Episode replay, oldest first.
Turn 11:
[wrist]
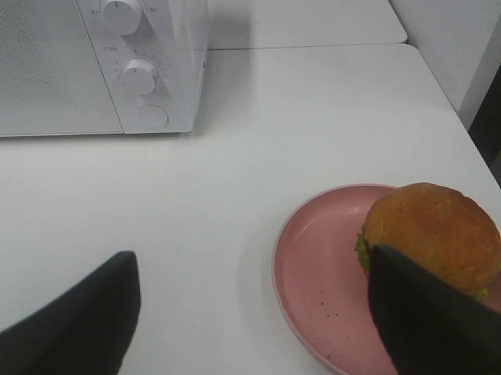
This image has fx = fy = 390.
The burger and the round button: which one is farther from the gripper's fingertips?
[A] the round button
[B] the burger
A
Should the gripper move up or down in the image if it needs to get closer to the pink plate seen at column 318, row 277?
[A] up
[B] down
B
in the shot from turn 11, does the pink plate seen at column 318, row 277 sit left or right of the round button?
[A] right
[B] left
A
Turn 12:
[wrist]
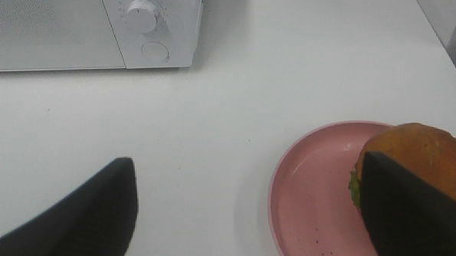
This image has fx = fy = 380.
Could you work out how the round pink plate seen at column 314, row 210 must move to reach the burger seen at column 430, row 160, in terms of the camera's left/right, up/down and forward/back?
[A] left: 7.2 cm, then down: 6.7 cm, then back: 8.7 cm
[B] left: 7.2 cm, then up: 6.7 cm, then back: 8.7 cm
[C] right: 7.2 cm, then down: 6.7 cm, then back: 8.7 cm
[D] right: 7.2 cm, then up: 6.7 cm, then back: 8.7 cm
D
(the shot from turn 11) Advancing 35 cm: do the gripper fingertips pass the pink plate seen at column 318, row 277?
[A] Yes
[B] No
A
